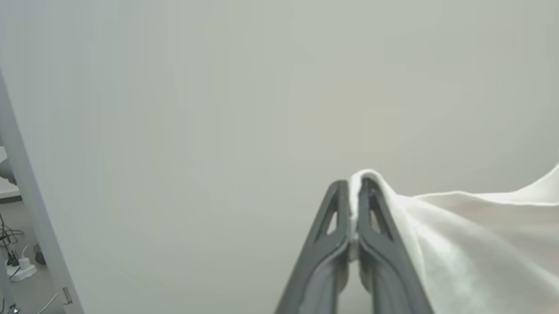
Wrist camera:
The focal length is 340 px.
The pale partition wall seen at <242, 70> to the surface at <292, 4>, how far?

13.5 cm.

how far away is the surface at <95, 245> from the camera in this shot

62.7 cm.

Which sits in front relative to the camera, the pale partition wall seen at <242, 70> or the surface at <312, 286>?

The surface at <312, 286>.

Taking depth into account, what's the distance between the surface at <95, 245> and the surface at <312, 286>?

65.5 cm.

